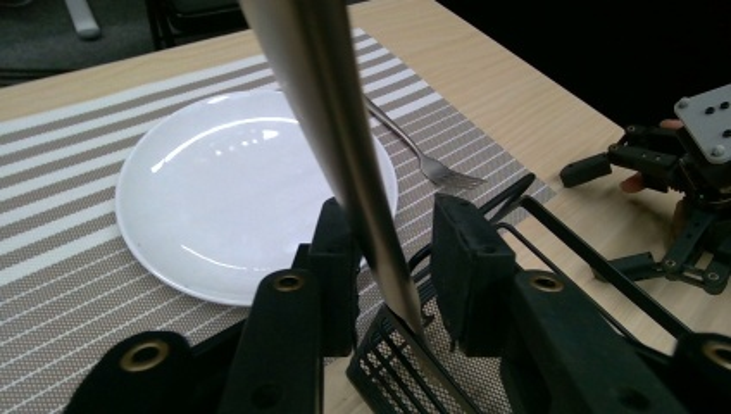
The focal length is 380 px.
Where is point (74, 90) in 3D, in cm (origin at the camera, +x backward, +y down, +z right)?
(-32.8, -10.3, -25.7)

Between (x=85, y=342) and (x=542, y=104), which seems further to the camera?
(x=542, y=104)

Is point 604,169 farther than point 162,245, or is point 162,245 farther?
point 604,169

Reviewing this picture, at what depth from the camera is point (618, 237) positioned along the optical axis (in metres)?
0.317

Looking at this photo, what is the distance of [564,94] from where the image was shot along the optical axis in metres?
0.434

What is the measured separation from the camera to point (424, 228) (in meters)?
0.295

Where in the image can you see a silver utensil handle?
[345,147]

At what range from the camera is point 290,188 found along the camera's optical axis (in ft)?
0.959

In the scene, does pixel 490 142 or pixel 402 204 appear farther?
pixel 490 142

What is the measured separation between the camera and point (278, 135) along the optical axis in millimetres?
322

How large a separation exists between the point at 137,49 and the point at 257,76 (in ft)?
4.226

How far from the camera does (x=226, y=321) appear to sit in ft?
0.760

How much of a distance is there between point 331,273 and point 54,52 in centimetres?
169.1

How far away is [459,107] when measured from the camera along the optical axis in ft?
1.279

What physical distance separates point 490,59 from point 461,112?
12.2cm

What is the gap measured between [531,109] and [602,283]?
20.5cm

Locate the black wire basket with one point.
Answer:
(406, 363)

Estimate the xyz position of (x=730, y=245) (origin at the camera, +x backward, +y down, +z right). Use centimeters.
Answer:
(-23.5, 2.4, 23.0)

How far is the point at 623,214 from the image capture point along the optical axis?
1.090 ft
